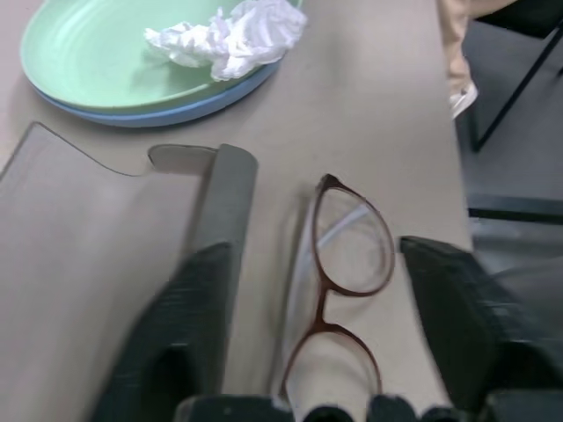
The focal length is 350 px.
Tell which is farther away: pixel (127, 51) or the light blue plate @ (176, 111).
Answer: pixel (127, 51)
Estimate the distance from the camera to pixel (420, 167). Answer in inches. Digits only.
Answer: 7.7
For this image, determine the depth of pixel (305, 235). Answer in inches. Digits only.
Answer: 7.0
